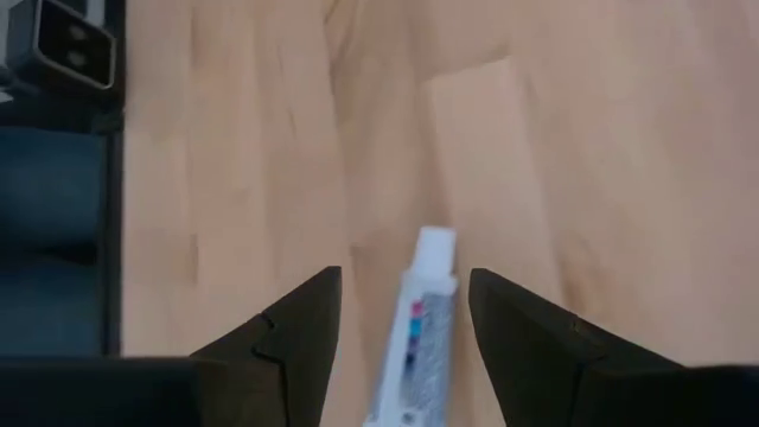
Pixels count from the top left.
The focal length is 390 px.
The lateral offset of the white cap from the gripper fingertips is 14 millimetres to the right.
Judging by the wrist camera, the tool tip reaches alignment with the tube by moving down.
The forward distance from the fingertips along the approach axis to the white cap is 54 millimetres.
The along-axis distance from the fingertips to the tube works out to 29 millimetres.
